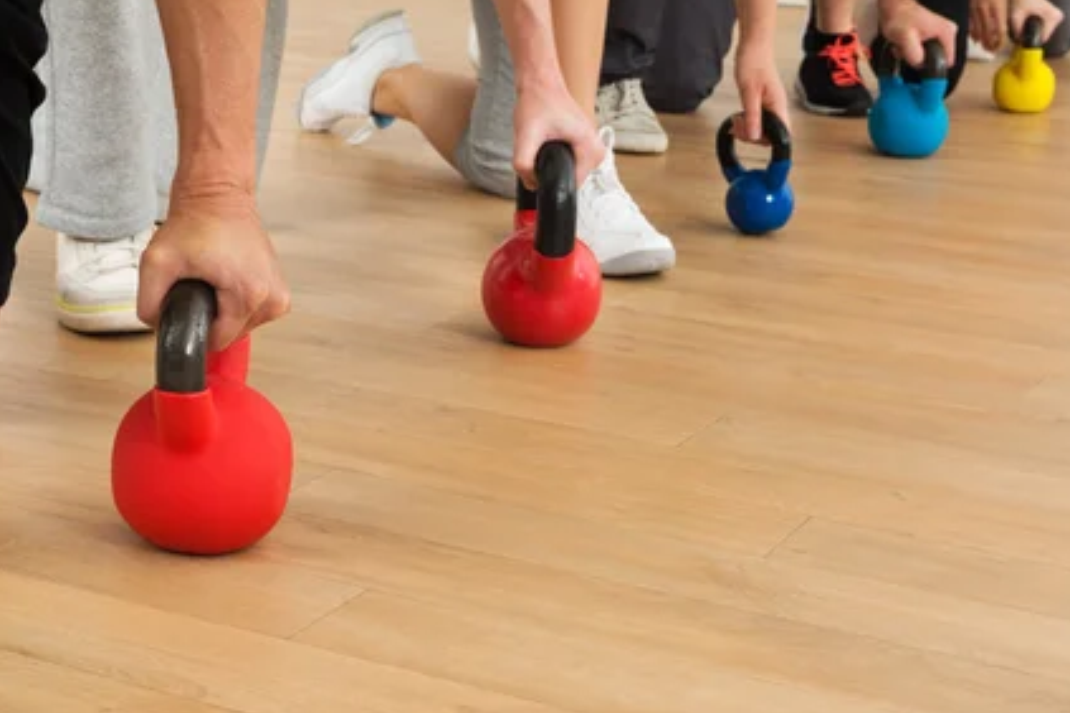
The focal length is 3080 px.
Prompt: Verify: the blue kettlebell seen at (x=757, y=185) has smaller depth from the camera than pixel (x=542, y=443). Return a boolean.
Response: false

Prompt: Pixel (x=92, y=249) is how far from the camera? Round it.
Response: 3.5 m

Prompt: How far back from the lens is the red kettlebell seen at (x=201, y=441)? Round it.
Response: 2.9 m

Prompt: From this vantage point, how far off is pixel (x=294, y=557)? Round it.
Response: 2.9 m

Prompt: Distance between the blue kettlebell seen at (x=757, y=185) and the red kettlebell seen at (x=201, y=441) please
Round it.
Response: 1.4 m

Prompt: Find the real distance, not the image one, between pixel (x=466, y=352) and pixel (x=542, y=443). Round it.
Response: 0.3 m

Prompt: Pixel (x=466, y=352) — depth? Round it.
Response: 3.5 m

